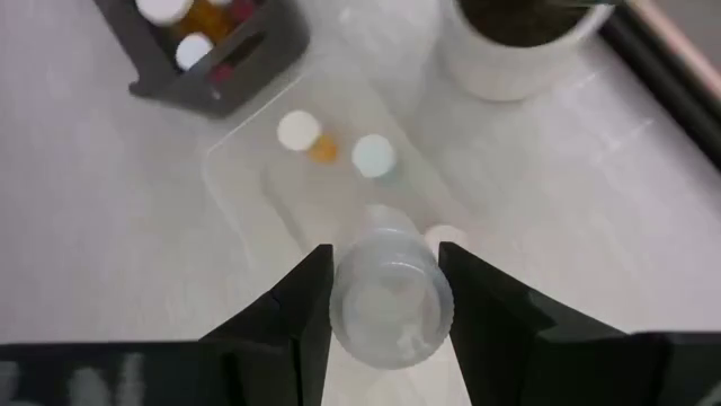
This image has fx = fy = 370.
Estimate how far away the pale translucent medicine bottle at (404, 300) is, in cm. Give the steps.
Actual size ≈ 3.1 cm
Opposite edges: (338, 262), (449, 326)
Size in the image = √((449 − 338)² + (326 − 262)²) = 128 px
Depth = focal length × actual size ÷ size in the image = 370 × 3.1 ÷ 128 = 9.0 cm
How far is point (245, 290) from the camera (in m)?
0.314
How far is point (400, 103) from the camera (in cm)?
30.1
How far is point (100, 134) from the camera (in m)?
0.365
